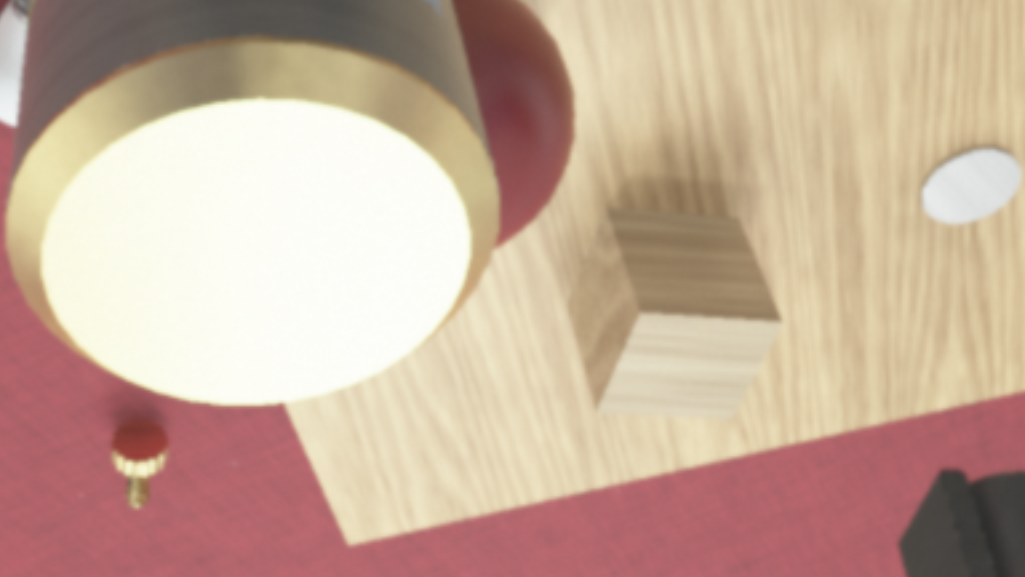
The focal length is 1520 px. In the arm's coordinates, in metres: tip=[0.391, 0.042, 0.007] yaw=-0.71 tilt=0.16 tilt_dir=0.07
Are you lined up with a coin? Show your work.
Coin: at (970, 182)
Where the gripper would land: (305, 222)
Error right in the picture ≈ 0.164 m
Error up in the picture ≈ -0.125 m, ignoring height (the point only appears above the landing spot because of the viewpoint)
Picture right, in the arm's axes = (cos(yaw), sin(yaw)) = (cos(-0.71), sin(-0.71)) = (0.758, -0.652)
Picture up, in the arm's axes = (-sin(yaw), cos(yaw)) = (0.652, 0.758)
Move = error right · picture right + error up · picture up = 0.164 · (0.758, -0.652) + (-0.125) · (0.652, 0.758) = (0.043, -0.202) m
Goal = tip + move = (0.391, 0.042) + (0.043, -0.202) = (0.434, -0.160) m
Distance to move = √(0.043² + (-0.202)²) = 0.207 m
Lined up (within 0.02 m)? 0.207 ≥ 0.02, so no
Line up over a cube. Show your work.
Cube: at (671, 313)
Where the gripper would land: (305, 222)
Error right in the picture ≈ 0.087 m
Error up in the picture ≈ -0.131 m
Picture right, in the arm's axes = (cos(yaw), sin(yaw)) = (cos(-0.71), sin(-0.71)) = (0.758, -0.652)
Picture up, in the arm's axes = (-sin(yaw), cos(yaw)) = (0.652, 0.758)
Move = error right · picture right + error up · picture up = 0.087 · (0.758, -0.652) + (-0.131) · (0.652, 0.758) = (-0.019, -0.156) m
Goal = tip + move = (0.391, 0.042) + (-0.019, -0.156) = (0.372, -0.114) m
Distance to move = √((-0.019)² + (-0.156)²) = 0.157 m
Lined up already (within 0.02 m)? 0.157 ≥ 0.02, so no
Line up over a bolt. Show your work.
Bolt: at (140, 455)
Where the gripper would land: (305, 222)
Error right in the picture ≈ -0.030 m
Error up in the picture ≈ -0.196 m
Picture right, in the arm's axes = (cos(yaw), sin(yaw)) = (cos(-0.71), sin(-0.71)) = (0.758, -0.652)
Picture up, in the arm's axes = (-sin(yaw), cos(yaw)) = (0.652, 0.758)
Move = error right · picture right + error up · picture up = -0.030 · (0.758, -0.652) + (-0.196) · (0.652, 0.758) = (-0.151, -0.129) m
Goal = tip + move = (0.391, 0.042) + (-0.151, -0.129) = (0.240, -0.087) m
Distance to move = √((-0.151)² + (-0.129)²) = 0.199 m
Lined up already (within 0.02 m)? 0.199 ≥ 0.02, so no
